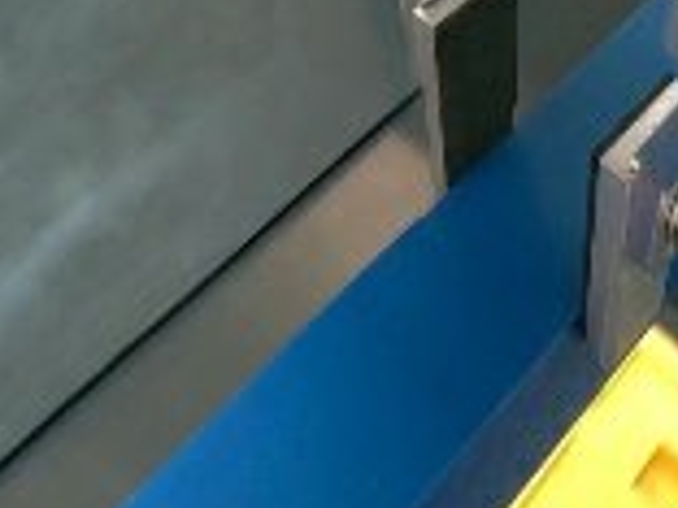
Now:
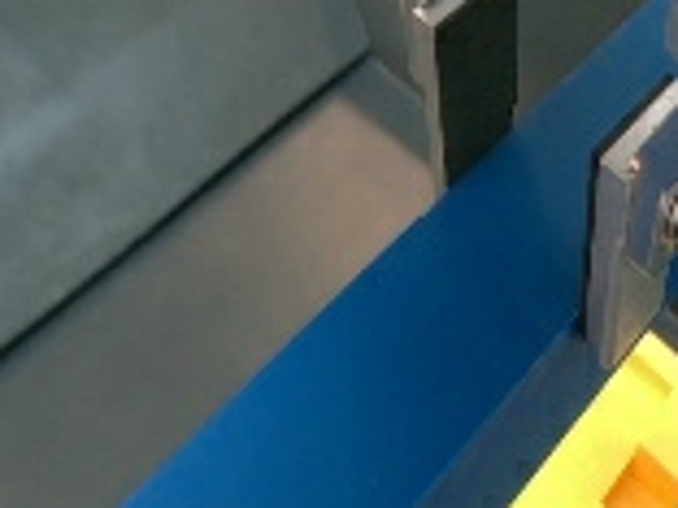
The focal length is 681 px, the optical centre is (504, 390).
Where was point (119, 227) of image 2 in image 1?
[211, 250]
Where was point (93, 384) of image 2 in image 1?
[195, 386]
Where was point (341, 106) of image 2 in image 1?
[396, 139]
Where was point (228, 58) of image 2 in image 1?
[299, 99]
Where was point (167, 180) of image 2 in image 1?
[249, 207]
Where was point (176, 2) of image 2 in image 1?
[256, 53]
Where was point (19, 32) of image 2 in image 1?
[132, 88]
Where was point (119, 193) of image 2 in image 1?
[211, 220]
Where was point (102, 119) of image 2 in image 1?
[197, 158]
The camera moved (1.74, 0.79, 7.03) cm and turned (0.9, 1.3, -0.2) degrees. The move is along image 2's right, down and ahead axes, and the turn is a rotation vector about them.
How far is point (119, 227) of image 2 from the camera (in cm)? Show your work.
Same point in image 1: (211, 250)
Lens distortion: small, but non-square pixels can throw off triangulation
Estimated depth ≈ 44.8 cm
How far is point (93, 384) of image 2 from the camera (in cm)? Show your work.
Same point in image 1: (195, 386)
Lens distortion: small
Without the rotation = (195, 386) rotated by (-0.9, -1.3, 0.2) degrees = (176, 396)
Shift in x = 176 - 93 = 83 px
Pixels from centre = 176 - 504 = -328 px
Depth = (focal length × move right - pixels from centre × move ahead) / shift = (681 × 1.74 - (-328) × 7.03) / 83 = (1184.94 - (-2305.84)) / 83 = 3490.78 / 83 = 42.1 cm
